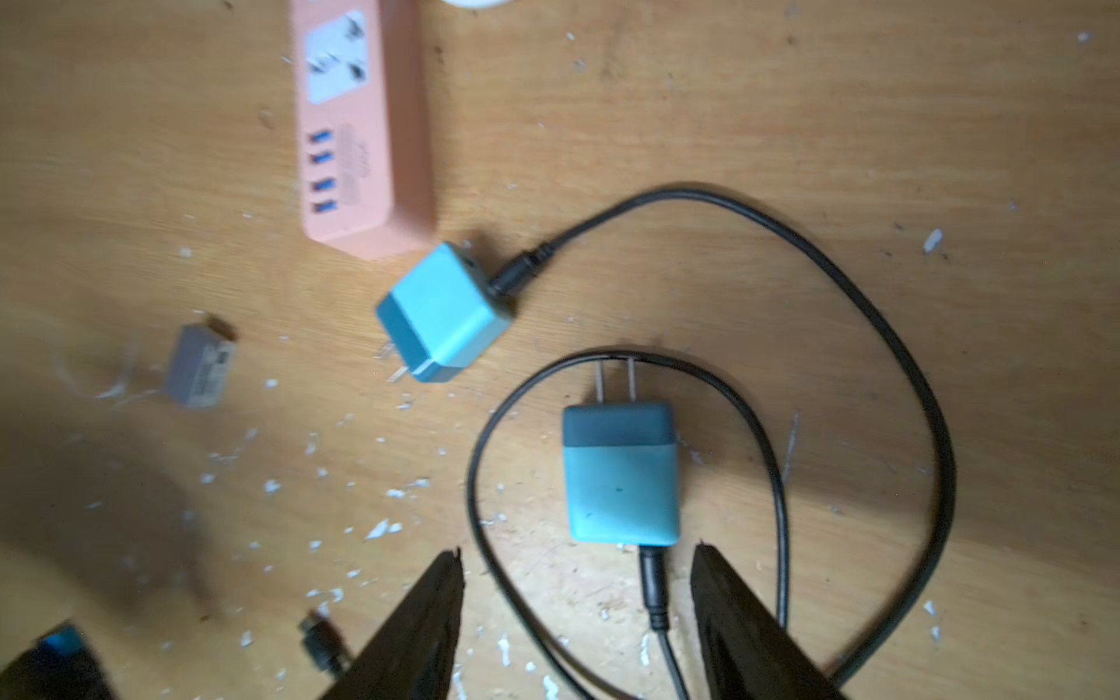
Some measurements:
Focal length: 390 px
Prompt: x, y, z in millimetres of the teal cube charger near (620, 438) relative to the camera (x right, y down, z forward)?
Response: (18, 29, 134)

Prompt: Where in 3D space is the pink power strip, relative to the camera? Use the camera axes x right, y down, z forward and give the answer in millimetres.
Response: (-88, -80, 170)

